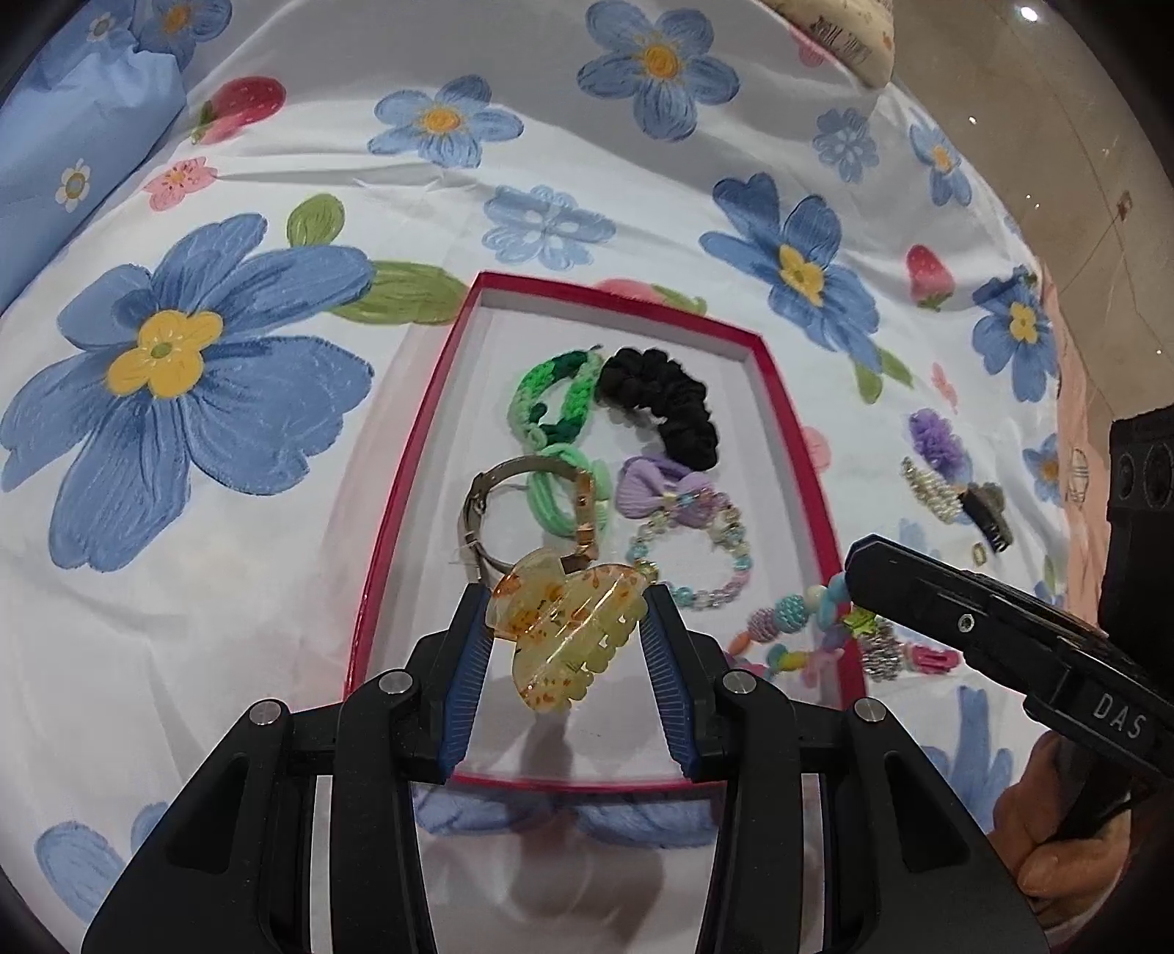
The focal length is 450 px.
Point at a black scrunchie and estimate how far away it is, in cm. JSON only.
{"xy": [660, 410], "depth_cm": 24.7}
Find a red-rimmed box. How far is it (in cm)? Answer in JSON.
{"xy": [422, 448], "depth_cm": 20.2}
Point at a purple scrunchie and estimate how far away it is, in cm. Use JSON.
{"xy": [936, 439], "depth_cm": 35.3}
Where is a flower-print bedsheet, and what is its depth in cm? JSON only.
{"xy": [219, 366], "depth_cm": 19.2}
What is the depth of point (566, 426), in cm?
23.5
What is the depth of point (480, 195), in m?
0.325
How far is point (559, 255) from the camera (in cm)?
33.8
